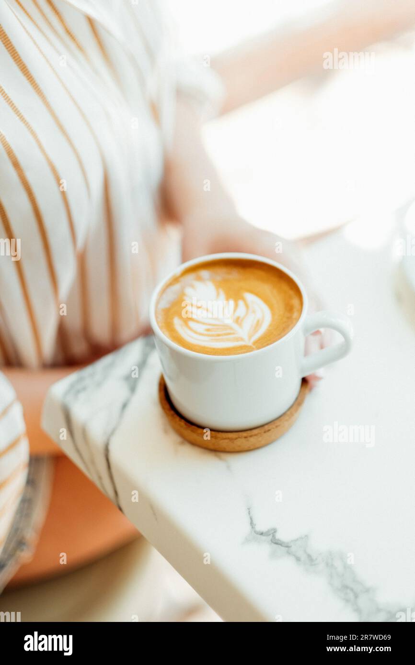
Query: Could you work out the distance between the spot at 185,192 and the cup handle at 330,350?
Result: About 286mm
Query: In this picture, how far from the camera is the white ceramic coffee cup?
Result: About 480mm
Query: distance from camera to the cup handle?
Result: About 515mm
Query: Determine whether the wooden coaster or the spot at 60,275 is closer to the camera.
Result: The wooden coaster
